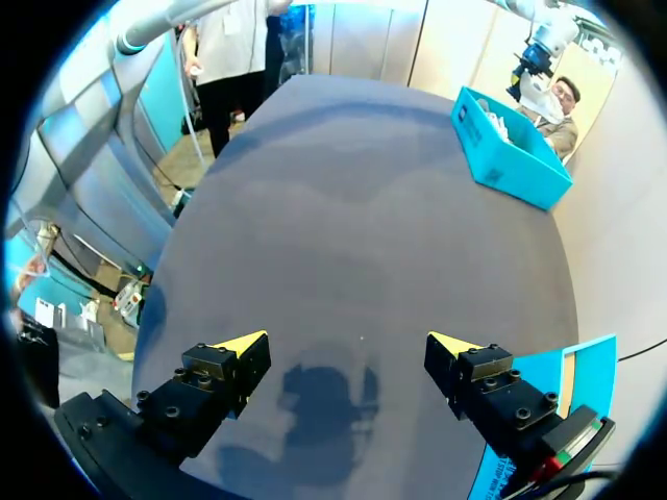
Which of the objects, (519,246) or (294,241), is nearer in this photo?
(294,241)

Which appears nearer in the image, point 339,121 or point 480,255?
point 480,255

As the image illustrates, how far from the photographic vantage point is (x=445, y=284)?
1.101 feet

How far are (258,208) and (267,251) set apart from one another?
0.09m

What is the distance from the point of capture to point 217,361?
64 millimetres

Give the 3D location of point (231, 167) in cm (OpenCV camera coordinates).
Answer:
(-26.7, -20.5, 42.4)

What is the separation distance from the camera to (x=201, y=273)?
12.32 inches

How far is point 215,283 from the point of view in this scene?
12.12 inches

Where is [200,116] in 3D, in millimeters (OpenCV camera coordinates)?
(-1630, -1550, 1638)

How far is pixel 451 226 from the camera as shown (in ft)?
1.27

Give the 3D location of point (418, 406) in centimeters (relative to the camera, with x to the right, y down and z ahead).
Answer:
(10.1, 21.6, 25.0)

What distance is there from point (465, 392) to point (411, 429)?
25.7 cm

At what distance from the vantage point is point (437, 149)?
0.50 m

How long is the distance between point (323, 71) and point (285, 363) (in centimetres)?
245.5

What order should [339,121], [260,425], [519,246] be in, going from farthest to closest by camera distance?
[339,121], [519,246], [260,425]

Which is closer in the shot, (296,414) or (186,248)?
(296,414)

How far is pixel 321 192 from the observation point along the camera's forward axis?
1.315ft

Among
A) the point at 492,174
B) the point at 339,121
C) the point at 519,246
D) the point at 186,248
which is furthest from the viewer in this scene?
the point at 339,121

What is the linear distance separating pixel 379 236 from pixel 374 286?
89 millimetres

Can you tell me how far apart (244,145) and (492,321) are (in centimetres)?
66.5

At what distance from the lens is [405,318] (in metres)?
0.31

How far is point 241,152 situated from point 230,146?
0.06 meters

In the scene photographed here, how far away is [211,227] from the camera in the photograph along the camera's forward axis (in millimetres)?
353
